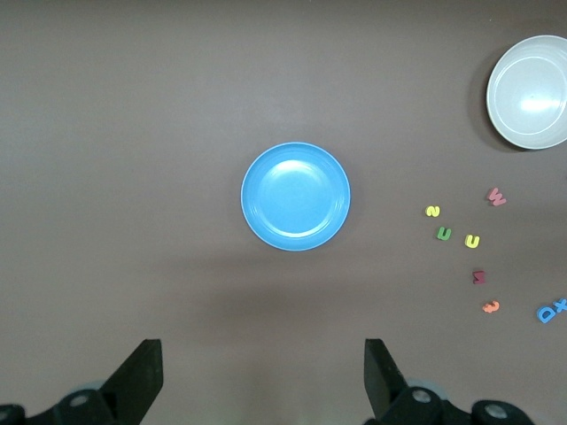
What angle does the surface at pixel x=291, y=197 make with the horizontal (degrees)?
1
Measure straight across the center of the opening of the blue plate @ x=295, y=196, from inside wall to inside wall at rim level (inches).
7.3
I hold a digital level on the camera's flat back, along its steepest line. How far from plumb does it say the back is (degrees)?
83
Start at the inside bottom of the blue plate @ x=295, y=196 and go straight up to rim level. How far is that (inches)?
0.7
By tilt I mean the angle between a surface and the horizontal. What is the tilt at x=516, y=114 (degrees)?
0
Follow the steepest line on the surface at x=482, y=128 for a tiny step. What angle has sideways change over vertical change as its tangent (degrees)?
90
